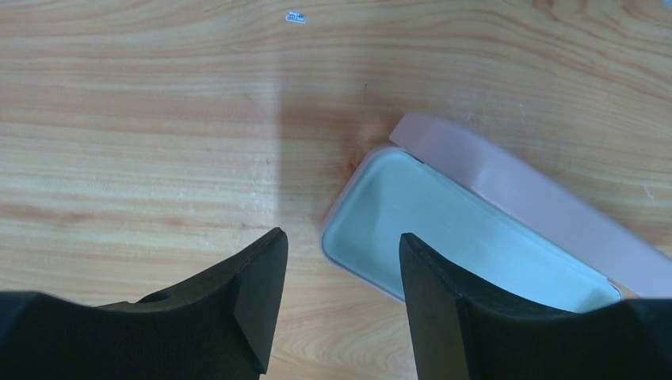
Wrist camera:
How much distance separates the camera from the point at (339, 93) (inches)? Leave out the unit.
6.4
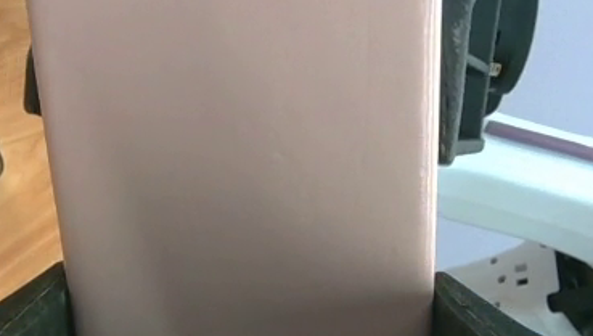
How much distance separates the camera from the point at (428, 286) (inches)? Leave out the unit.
5.0
